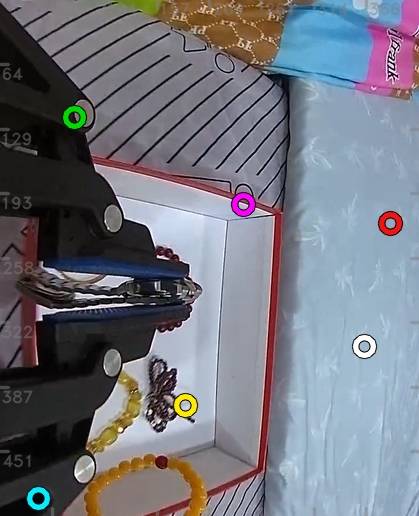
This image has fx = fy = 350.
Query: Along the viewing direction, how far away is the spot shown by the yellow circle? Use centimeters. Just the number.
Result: 28.8
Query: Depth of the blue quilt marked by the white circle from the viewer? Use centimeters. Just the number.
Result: 43.1
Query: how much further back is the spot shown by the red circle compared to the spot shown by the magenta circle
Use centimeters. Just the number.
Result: 21.9
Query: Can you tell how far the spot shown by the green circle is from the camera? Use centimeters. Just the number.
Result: 7.2
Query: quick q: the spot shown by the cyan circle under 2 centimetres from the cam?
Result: No.
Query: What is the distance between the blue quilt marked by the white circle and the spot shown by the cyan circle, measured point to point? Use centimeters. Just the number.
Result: 45.9
